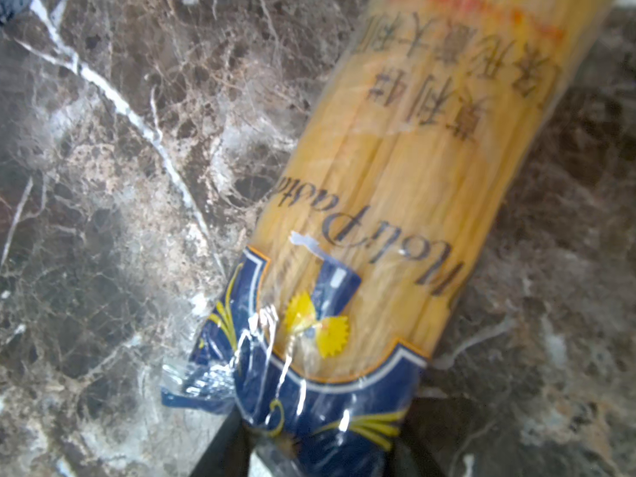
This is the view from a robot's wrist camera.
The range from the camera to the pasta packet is 0.07 metres.
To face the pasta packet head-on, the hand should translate 0.00 metres right and 0.04 metres up.
